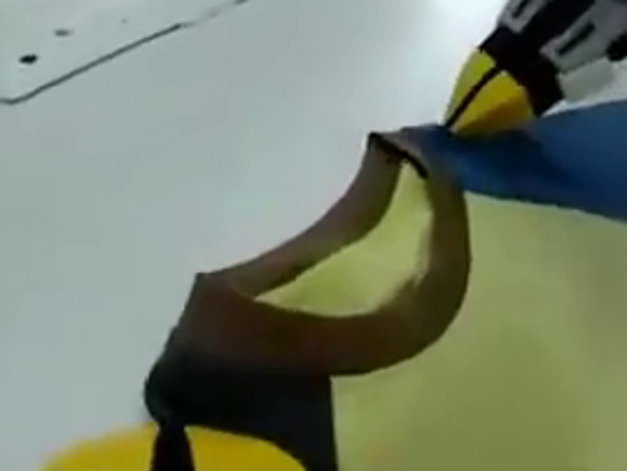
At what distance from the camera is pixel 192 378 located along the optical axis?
0.408 feet

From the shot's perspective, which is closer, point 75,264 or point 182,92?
point 75,264

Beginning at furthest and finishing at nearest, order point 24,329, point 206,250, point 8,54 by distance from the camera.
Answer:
point 8,54
point 206,250
point 24,329

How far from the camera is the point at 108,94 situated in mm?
215

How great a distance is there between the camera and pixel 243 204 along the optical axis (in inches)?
7.48

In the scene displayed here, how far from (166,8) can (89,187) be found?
0.586ft

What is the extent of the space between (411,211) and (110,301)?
0.126 meters

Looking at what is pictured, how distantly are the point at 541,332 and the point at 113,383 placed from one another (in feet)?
0.526

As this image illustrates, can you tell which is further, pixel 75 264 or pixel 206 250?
pixel 206 250

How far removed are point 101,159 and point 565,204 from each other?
0.236 m

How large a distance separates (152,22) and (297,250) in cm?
19.1

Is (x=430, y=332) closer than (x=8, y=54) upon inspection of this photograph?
Yes

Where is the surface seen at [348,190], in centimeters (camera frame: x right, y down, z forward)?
(1.5, -1.9, 21.1)

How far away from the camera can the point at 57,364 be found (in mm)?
125

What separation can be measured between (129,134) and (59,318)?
3.76 inches

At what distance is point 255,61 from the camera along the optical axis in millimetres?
267

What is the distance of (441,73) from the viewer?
0.325 m

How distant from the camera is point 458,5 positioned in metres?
0.464

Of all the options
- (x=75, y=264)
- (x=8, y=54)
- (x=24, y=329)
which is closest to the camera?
(x=24, y=329)

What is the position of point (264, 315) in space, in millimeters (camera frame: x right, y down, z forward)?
(-14, 24, 146)

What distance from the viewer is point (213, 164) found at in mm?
201

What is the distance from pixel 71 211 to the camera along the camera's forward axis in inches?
6.42

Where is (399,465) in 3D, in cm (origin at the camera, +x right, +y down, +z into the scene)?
(2.9, 6.6, 13.3)
